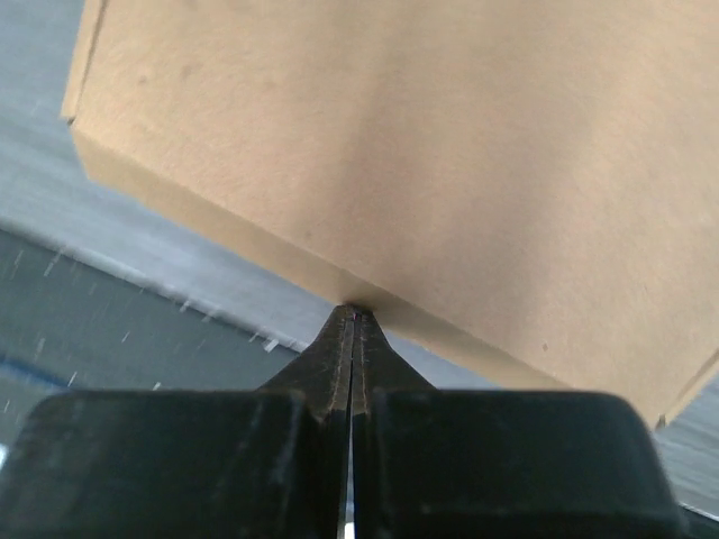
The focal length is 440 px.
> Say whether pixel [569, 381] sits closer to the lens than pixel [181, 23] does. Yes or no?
No.
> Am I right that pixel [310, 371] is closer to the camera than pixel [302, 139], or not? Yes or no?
Yes.
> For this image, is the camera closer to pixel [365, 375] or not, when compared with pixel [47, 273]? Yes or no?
Yes.
